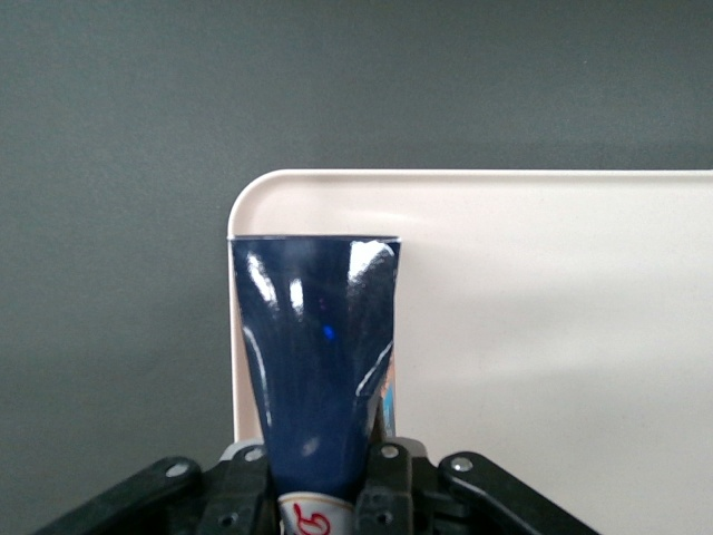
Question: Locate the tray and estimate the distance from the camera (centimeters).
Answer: (557, 333), 24.7 cm

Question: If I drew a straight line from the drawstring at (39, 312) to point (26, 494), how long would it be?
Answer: Not visible.

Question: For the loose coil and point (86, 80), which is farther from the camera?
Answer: Not in frame.

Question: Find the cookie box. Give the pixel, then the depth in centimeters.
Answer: Not in view.

